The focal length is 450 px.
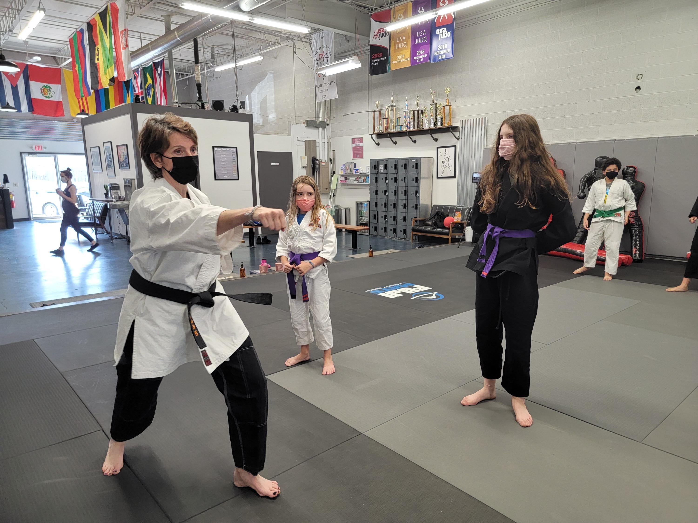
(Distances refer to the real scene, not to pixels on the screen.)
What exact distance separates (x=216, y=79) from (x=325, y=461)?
16.8m

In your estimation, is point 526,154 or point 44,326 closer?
point 526,154

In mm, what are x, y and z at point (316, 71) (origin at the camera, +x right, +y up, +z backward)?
(-749, 4420, -10422)

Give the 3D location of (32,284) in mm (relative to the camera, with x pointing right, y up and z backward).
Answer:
(-4378, -314, -6203)

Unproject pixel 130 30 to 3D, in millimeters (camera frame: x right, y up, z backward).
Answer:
(-6109, 6474, -12547)

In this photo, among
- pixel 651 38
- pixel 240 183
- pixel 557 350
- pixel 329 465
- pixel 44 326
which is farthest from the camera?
pixel 240 183

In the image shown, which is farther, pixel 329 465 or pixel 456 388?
pixel 456 388

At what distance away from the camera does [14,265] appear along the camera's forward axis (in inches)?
296

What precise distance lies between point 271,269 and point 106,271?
2620 millimetres

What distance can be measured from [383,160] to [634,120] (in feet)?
17.6

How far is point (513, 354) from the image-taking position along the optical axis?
2.41m

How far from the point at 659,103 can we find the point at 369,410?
7.45m

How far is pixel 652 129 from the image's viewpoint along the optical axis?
7258mm

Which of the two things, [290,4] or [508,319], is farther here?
[290,4]

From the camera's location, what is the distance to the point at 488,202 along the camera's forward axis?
7.79 ft

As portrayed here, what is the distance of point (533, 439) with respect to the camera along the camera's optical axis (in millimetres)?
2332

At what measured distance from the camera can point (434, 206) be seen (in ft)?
35.1

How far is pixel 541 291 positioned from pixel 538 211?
3.41 metres

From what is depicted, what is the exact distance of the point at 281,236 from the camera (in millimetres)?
3131

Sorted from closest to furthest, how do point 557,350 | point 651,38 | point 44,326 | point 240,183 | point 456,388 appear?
point 456,388 → point 557,350 → point 44,326 → point 651,38 → point 240,183

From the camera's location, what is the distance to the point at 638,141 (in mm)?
7281

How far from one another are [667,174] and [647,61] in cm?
186

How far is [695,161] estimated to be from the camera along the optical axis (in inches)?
268
